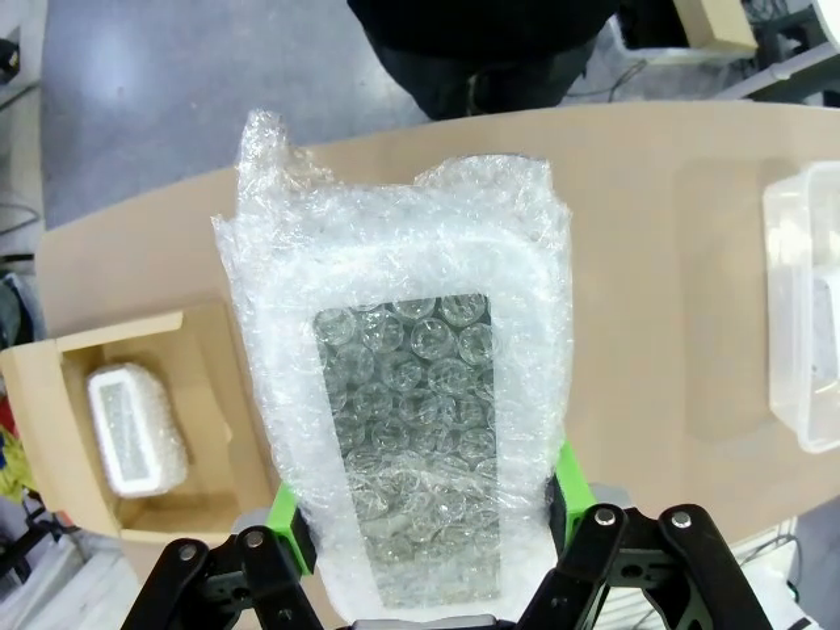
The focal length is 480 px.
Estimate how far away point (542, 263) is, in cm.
10.4
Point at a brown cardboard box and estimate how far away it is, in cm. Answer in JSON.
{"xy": [715, 25], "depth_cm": 106.0}
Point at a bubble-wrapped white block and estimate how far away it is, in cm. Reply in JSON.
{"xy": [386, 416], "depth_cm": 11.5}
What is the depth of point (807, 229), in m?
0.36
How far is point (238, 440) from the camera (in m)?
0.49
